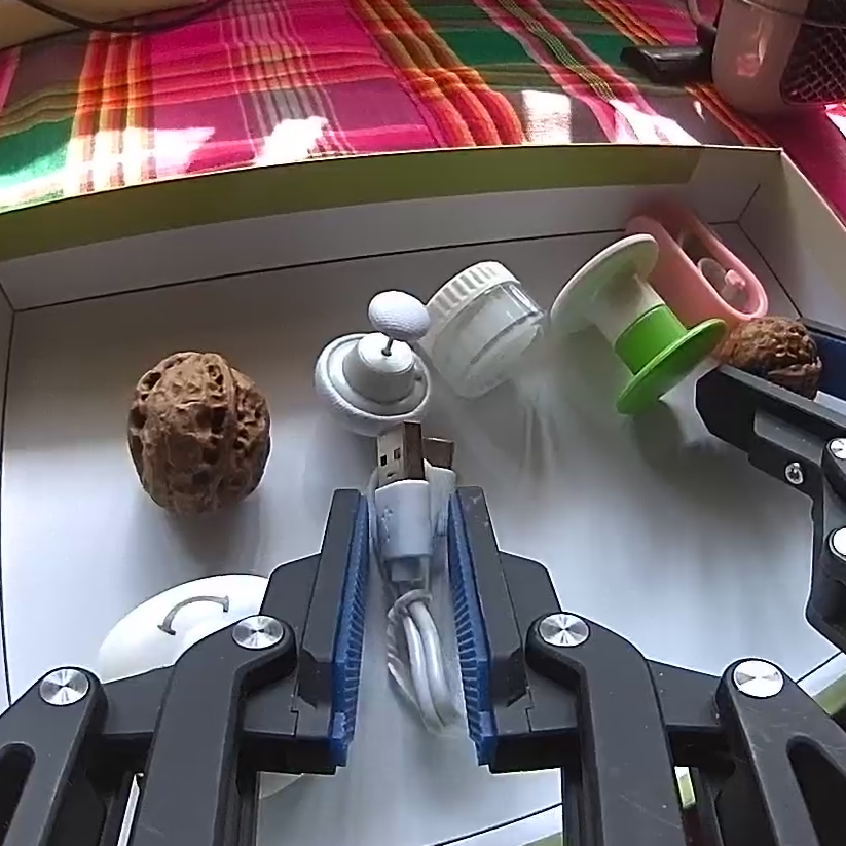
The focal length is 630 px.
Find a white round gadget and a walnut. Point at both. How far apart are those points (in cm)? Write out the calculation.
White round gadget: at (372, 378), depth ≈ 13.0 cm
Walnut: at (200, 430), depth ≈ 11.1 cm
Offset in the image plane ≈ 3.2 cm
Depth offset = 13.0 − 11.1 = 1.9 cm
Total distance = √(offset in the image plane² + depth offset²) = √(3.2² + 1.9²) = 3.7 cm
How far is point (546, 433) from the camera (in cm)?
14.7
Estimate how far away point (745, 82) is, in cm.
24.3
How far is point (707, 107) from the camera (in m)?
0.26
